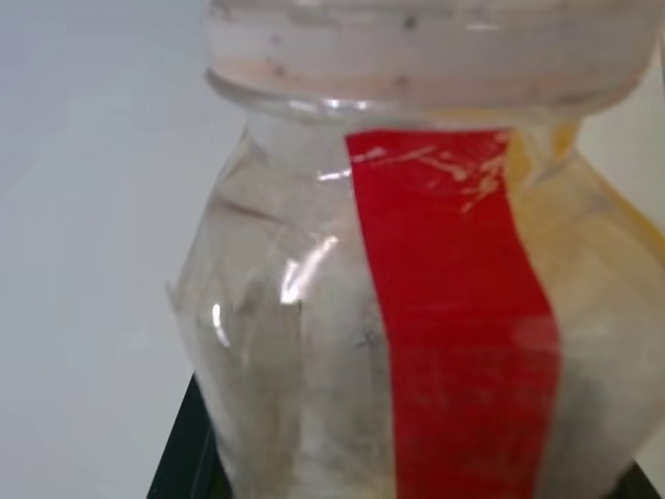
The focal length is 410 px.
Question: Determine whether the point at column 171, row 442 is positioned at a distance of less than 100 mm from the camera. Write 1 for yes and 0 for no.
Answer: 1

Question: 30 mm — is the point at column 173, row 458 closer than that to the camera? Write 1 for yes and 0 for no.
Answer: 0

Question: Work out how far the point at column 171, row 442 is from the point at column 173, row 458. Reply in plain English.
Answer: They're about 4 mm apart.

